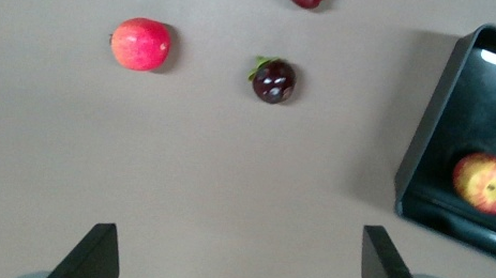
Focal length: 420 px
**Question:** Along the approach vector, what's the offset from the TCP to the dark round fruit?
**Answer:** 38.6 cm

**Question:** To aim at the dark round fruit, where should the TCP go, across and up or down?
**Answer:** Right by 2.0 cm, up by 4.2 cm

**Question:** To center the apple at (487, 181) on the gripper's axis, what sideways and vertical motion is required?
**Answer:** Right by 27.6 cm, down by 7.6 cm

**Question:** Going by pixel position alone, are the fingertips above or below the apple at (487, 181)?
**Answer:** Below

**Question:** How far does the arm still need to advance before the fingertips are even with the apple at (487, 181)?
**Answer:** 32.4 cm

